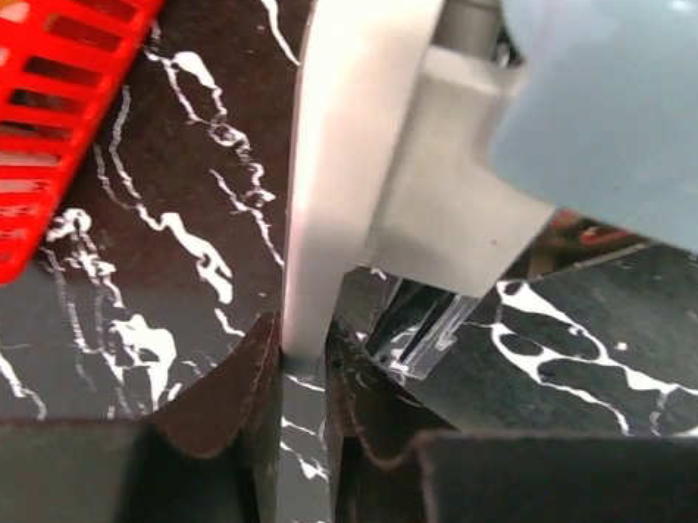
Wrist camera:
Question: Checking: how far is point 307,362 from my camera right now in m? Roughly is fine.
Answer: 0.12 m.

Question: Checking: how far is point 80,401 from point 40,249 in m? Roughly is fine.
Answer: 0.08 m.

Question: Depth-wise, which is further back, point 3,388 or point 246,66?
Answer: Point 3,388.

Question: camera to point 40,249 distance pls
Report lengths in m. Roughly is fine.
Answer: 0.29 m.

